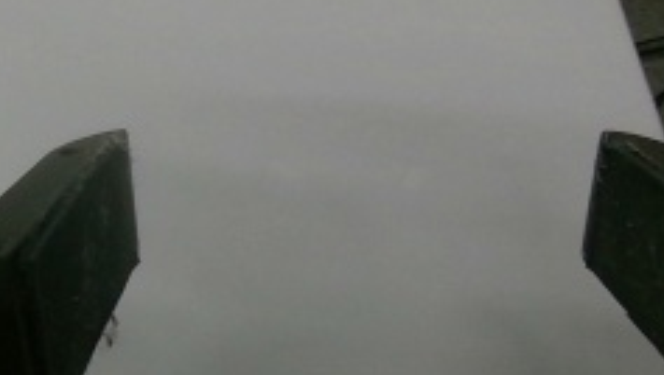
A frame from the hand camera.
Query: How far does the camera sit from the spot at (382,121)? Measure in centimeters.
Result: It's about 15.0 centimeters away.
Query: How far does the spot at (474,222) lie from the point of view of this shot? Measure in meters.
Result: About 0.134 meters from the camera.
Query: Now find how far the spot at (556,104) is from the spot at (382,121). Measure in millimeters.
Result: approx 44 millimeters
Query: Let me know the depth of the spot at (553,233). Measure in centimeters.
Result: Maybe 13.2 centimeters.
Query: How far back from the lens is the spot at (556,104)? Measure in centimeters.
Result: 15.2 centimeters, roughly.
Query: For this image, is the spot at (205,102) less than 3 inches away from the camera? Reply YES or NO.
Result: NO
